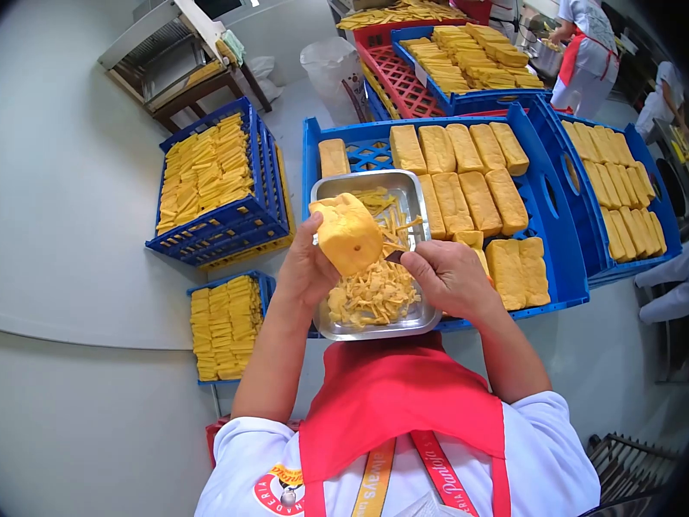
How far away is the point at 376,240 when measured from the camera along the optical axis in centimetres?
30.6

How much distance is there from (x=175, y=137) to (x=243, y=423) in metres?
1.659

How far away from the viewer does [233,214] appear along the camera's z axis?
1.080m

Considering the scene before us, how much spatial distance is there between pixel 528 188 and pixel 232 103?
145.4 cm

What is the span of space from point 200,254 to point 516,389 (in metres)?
1.496

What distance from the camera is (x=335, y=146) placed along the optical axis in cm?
56.9

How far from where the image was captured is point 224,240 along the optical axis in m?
1.291

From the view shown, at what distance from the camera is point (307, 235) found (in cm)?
32.1

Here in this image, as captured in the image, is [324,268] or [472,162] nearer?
[324,268]

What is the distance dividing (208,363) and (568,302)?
1482 mm

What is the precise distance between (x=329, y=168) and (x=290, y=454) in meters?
0.521

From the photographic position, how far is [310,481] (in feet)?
0.575

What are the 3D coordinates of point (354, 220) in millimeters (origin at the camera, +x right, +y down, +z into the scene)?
(12, -43, 297)

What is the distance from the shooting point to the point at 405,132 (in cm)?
55.3

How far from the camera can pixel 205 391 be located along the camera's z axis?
1.188 metres

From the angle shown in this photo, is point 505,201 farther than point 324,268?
Yes

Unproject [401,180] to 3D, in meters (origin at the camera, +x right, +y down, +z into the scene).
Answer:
(0.114, -0.155, 0.507)

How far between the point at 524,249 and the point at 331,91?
1.293 meters

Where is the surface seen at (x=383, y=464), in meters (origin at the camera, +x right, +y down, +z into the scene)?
(0.041, 0.190, 0.188)

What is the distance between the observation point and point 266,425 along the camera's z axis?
28.6cm
